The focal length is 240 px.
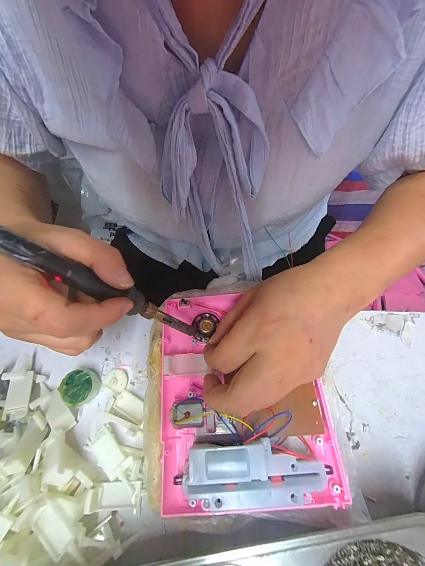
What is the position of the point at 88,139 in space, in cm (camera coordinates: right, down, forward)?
(-9.7, -11.3, 18.6)

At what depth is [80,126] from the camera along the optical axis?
0.180 metres

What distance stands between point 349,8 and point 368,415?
0.980ft

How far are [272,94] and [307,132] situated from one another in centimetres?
3.6

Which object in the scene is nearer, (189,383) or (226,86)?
(226,86)

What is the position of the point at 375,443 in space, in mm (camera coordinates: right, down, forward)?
(145, 142, 210)

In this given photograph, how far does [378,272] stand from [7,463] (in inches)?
12.73

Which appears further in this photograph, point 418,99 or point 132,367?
point 132,367

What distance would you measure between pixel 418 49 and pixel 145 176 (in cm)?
20.8

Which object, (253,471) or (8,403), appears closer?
(253,471)

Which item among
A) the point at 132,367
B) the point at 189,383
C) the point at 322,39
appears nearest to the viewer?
the point at 322,39

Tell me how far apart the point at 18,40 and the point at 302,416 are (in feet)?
1.083

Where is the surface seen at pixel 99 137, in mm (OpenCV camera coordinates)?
(-88, -114, 185)

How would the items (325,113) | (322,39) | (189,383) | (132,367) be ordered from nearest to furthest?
(322,39), (325,113), (189,383), (132,367)

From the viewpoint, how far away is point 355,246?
194 millimetres

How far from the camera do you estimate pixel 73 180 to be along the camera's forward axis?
61.6 centimetres

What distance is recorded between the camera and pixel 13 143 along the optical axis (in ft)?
0.759

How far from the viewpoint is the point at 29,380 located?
23.6 cm

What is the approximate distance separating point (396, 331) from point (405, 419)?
0.084 meters

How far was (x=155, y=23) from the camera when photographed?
13.2 centimetres

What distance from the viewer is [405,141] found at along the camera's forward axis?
0.197m

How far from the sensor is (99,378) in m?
0.244

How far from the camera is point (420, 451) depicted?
8.09 inches
